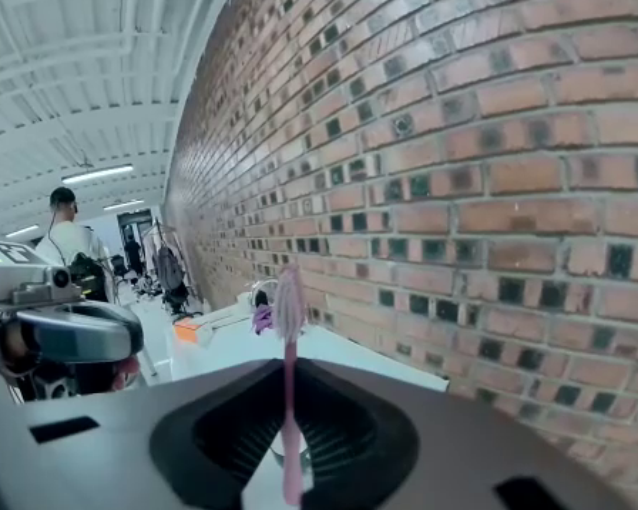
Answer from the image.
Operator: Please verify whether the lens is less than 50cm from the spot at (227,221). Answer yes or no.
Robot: no
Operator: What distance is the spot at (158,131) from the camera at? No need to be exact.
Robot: about 258cm
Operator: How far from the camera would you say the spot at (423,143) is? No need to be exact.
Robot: about 36cm
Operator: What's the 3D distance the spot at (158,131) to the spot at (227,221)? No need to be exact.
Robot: about 296cm
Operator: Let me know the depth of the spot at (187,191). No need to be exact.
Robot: about 214cm
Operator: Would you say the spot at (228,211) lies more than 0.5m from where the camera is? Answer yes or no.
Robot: yes
